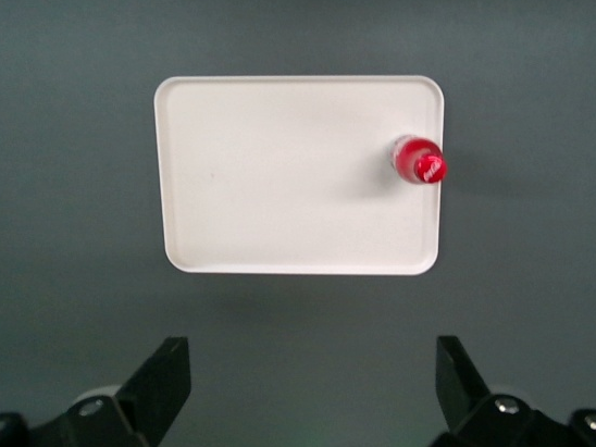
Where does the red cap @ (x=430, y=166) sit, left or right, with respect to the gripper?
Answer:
right
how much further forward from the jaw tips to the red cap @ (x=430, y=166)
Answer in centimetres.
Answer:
24.1 cm
